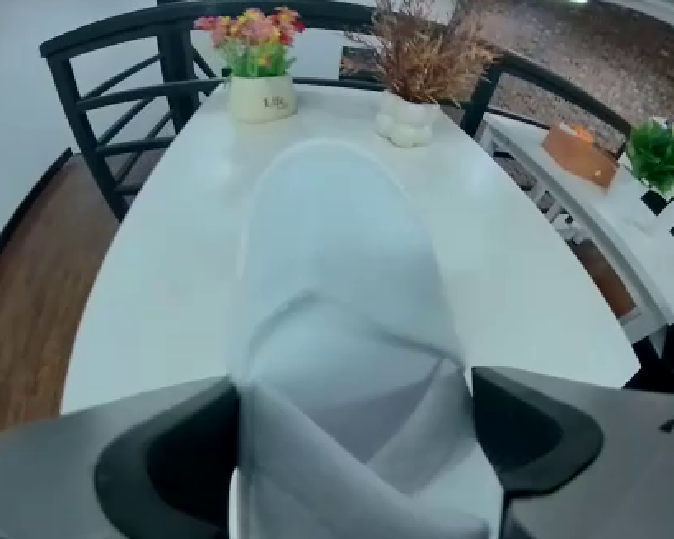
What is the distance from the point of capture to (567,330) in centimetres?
21.7

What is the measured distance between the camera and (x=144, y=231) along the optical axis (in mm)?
240

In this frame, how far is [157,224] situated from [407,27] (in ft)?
1.37

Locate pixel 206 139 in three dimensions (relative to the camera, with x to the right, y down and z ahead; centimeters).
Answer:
(-22.2, -21.4, 36.4)

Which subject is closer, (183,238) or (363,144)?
(183,238)

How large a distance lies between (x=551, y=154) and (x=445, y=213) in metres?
0.62

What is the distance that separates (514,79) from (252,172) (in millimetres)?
5334

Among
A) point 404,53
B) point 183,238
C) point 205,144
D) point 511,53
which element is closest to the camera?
point 183,238

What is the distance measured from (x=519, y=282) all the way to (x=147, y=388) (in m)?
0.38

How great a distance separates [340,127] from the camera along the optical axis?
0.43m

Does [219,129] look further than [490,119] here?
No

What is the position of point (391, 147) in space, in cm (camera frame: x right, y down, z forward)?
(9.5, -21.7, 40.6)

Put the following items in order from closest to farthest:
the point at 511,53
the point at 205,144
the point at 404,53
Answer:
the point at 404,53 < the point at 205,144 < the point at 511,53

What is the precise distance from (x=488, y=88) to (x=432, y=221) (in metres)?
0.85

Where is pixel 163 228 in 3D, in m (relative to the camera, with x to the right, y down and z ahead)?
(-0.191, -0.043, 0.245)

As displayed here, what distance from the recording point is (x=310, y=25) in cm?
51.9

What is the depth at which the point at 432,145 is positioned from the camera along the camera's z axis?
43.7cm

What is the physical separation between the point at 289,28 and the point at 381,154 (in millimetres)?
277

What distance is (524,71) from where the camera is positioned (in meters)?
0.63

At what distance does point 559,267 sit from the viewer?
0.28 metres

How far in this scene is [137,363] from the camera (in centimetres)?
16.5

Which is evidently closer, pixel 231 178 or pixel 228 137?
pixel 231 178

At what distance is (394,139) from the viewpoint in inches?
15.88
